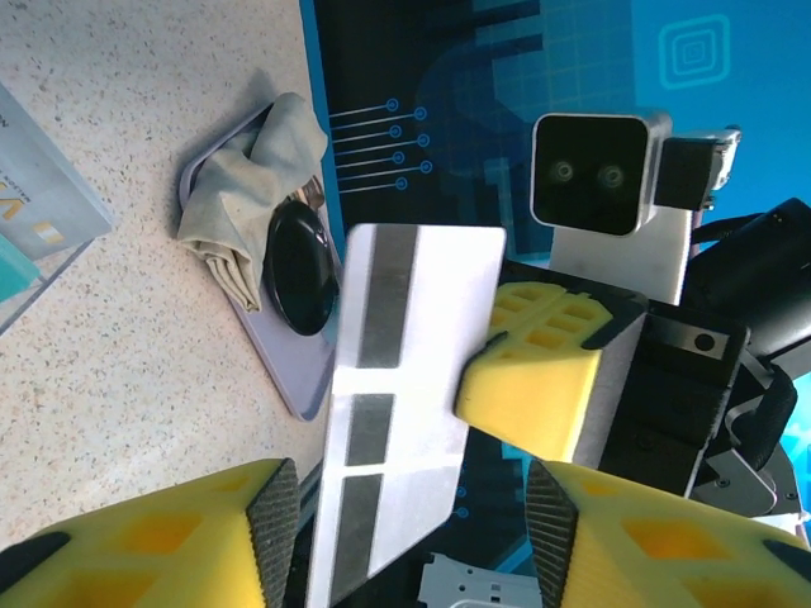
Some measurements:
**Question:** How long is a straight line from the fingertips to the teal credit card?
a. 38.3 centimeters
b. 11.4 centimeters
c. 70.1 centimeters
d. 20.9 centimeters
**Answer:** d.

